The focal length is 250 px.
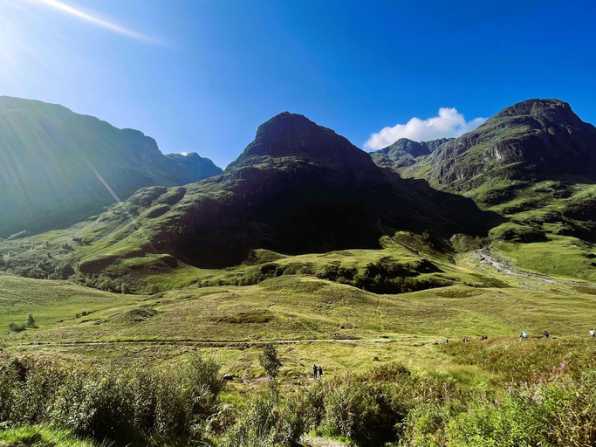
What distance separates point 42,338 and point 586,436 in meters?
79.6

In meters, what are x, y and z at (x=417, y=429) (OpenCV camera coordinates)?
(4.62, 7.96, 9.37)

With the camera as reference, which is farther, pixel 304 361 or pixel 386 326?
pixel 386 326

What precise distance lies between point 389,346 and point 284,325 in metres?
26.3

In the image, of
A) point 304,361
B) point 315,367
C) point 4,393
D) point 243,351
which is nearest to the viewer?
point 4,393

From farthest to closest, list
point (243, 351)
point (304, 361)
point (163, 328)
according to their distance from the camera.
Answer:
point (163, 328) > point (243, 351) > point (304, 361)

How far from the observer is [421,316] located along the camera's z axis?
233 ft

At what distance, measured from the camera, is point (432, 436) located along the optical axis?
27.7 ft

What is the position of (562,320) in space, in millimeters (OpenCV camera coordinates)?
(67198, 25263, 60068)

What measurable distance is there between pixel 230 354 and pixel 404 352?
26.5 meters

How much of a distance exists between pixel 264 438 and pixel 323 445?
2.93 m

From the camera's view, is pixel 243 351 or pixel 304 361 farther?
pixel 243 351

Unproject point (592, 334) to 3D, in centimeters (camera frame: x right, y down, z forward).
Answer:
(3506, 1351, 2797)

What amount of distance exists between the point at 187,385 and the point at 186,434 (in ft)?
15.6

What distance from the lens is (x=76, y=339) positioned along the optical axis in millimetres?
52618

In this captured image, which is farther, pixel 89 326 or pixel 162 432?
pixel 89 326

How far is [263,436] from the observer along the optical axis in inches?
378

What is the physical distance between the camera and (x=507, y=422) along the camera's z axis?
20.3ft

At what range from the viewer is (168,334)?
2076 inches

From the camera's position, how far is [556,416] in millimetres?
5648

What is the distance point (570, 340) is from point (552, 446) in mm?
19484

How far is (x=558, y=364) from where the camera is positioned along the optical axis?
11272 millimetres

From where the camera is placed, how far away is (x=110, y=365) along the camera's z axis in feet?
111
